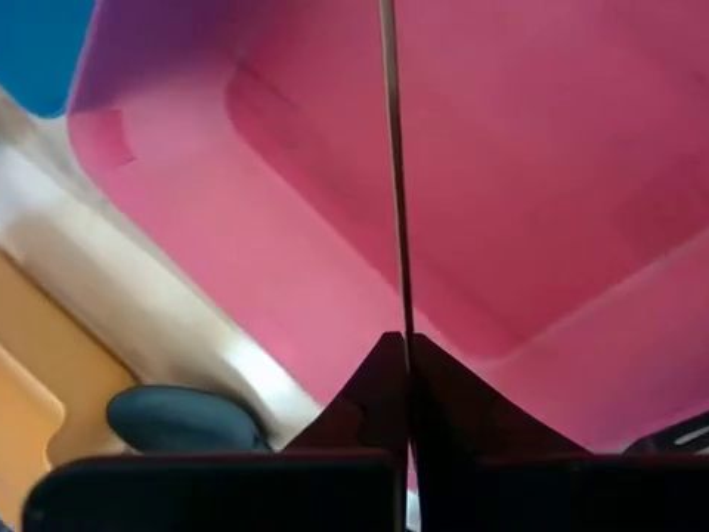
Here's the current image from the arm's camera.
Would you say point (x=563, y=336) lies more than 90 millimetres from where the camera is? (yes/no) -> Yes
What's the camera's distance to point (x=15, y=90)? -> 158 millimetres
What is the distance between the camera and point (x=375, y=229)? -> 197 millimetres
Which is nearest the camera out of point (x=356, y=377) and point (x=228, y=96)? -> Point (x=356, y=377)
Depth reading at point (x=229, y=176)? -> 222 millimetres
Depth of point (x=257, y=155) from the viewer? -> 210 millimetres
